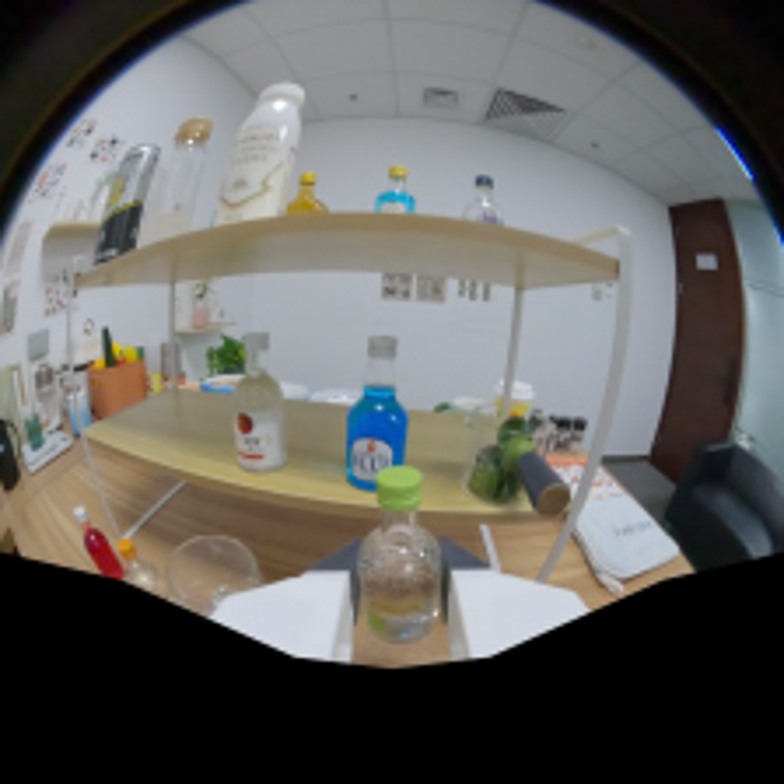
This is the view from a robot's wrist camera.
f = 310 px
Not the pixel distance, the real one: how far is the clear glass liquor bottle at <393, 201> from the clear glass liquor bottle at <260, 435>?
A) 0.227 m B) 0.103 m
A) 0.227 m
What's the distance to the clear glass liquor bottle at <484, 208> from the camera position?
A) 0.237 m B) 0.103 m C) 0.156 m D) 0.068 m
A) 0.237 m
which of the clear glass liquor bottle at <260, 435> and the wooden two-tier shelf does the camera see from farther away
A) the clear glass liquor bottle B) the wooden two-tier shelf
B) the wooden two-tier shelf
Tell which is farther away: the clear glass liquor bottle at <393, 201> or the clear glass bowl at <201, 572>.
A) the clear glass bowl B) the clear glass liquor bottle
B) the clear glass liquor bottle
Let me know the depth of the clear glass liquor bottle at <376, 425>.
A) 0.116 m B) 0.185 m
B) 0.185 m
